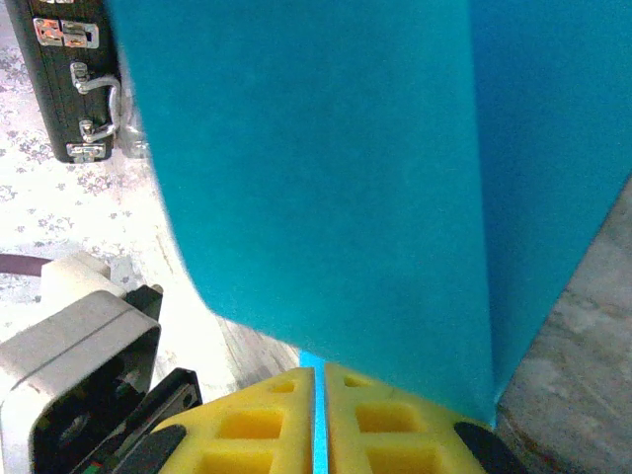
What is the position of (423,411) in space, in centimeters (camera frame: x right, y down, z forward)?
(1.9, 3.1, 6.8)

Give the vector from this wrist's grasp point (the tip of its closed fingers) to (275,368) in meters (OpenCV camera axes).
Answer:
(-0.018, 0.016, 0.057)

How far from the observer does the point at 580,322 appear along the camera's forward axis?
0.049 m

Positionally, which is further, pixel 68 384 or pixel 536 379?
pixel 68 384

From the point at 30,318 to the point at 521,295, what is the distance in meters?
0.747

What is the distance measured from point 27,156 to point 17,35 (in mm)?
361

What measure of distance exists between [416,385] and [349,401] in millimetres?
15

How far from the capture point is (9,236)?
0.580 meters

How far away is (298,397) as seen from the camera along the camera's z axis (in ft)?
0.239

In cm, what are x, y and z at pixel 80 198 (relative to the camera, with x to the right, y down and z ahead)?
(-39.0, -6.3, 63.0)

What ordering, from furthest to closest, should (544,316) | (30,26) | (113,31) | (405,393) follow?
(113,31), (30,26), (405,393), (544,316)

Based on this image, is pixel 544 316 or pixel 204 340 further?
pixel 204 340

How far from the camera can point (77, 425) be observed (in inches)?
4.08

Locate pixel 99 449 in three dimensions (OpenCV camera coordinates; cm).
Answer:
(-8.2, 7.9, 14.3)

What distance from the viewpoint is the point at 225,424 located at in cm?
6.5

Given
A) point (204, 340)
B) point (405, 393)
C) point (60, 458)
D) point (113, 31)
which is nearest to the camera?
point (405, 393)

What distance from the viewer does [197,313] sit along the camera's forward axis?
0.259 meters

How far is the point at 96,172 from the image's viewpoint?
634mm

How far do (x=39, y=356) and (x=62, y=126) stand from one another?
39.8cm

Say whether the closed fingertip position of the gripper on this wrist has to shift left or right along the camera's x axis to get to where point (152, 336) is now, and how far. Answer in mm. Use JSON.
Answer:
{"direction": "left", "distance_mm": 52}

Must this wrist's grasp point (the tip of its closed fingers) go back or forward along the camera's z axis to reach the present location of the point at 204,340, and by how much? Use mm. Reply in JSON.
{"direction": "forward", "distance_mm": 160}

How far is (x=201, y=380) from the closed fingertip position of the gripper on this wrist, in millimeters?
229

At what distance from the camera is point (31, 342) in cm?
9.6

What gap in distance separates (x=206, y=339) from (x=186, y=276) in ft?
0.153

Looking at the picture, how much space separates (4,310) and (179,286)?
475 mm

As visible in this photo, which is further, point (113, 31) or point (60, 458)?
point (113, 31)

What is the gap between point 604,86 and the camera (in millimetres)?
38
